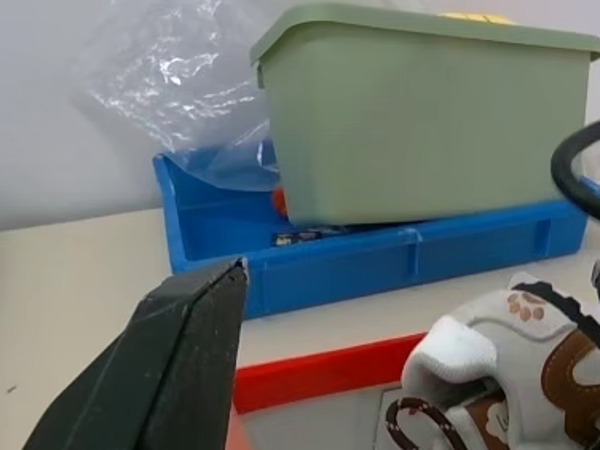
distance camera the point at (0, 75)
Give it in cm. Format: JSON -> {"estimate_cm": 59}
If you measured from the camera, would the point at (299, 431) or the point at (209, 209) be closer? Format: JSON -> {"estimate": "point at (299, 431)"}
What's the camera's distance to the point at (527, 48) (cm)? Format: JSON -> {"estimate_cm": 50}
